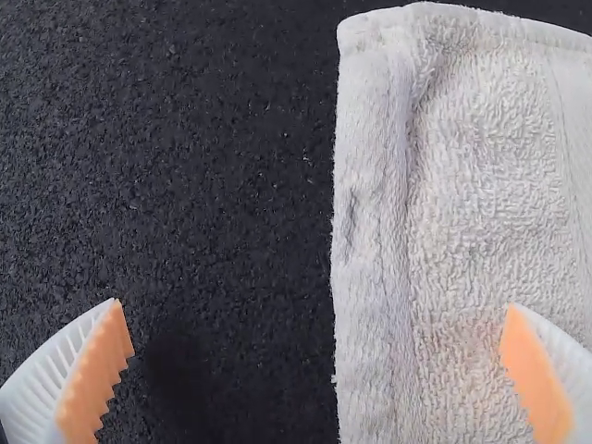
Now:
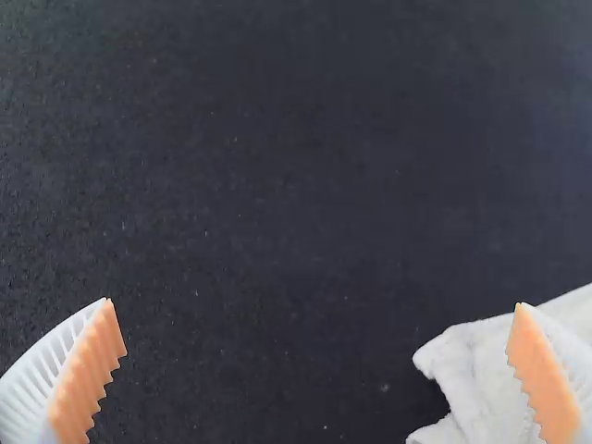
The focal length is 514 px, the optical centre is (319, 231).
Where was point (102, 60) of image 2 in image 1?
[73, 60]
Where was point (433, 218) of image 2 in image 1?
out of view
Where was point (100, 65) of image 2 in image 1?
[70, 71]
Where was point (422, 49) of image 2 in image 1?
out of view
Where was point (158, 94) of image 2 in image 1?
[183, 117]
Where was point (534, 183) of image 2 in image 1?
out of view
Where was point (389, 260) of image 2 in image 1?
out of view
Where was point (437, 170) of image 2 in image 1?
out of view
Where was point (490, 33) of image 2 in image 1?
out of view
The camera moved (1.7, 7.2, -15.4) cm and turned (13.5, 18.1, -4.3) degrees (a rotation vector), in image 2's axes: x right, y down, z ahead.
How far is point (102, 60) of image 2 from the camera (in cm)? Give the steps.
Match in image 1: (73, 60)
Lens distortion: too large to triangulate
Depth by eye ≈ 26.8 cm
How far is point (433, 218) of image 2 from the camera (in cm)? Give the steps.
Match in image 1: out of view, so can't triangulate
Depth by eye ≈ 28.9 cm
